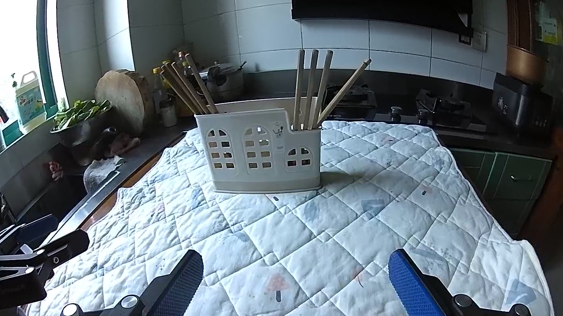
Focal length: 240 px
Query: Does the white plastic utensil caddy near (254, 153) measure less than 10 cm from side to side? Write 1 for yes and 0 for no.
Result: 0
Query: What distance is the white plastic utensil caddy near (254, 153) from the camera at? No need to be exact.
Result: The depth is 37 cm.
